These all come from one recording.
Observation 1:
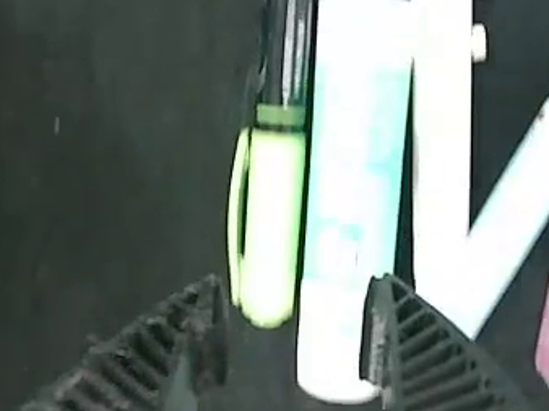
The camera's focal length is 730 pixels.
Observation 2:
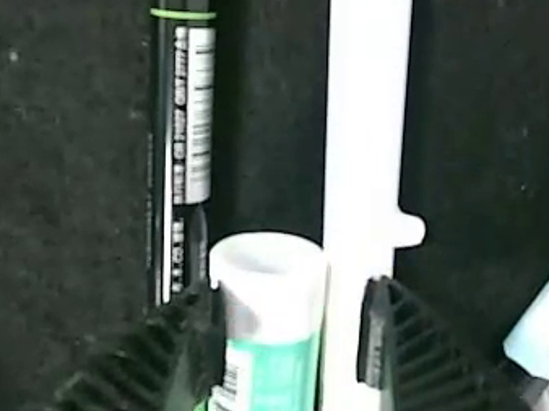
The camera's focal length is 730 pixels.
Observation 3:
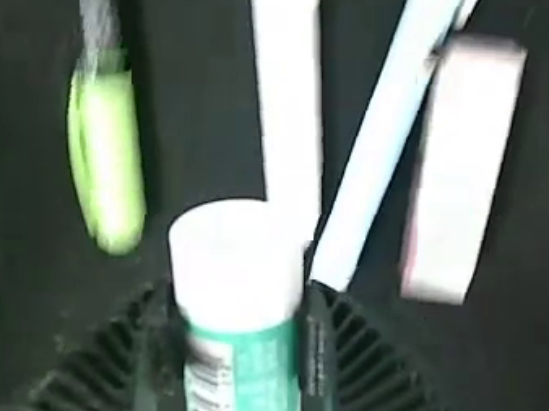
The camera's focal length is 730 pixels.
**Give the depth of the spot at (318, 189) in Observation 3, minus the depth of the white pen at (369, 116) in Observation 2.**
0.061 m

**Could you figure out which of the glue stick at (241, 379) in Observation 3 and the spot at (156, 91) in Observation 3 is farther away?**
the spot at (156, 91) in Observation 3

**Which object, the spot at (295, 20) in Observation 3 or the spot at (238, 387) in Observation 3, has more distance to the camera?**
the spot at (295, 20) in Observation 3

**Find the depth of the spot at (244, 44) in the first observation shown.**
approximately 0.160 m

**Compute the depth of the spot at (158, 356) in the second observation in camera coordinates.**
approximately 0.113 m

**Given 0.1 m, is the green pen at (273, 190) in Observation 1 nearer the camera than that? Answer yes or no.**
no

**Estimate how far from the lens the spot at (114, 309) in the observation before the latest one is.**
approximately 0.138 m

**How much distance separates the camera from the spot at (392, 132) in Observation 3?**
approximately 0.168 m

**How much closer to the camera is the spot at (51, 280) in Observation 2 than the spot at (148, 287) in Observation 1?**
0.035 m

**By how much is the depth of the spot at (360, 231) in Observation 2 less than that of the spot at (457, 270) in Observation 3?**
0.047 m

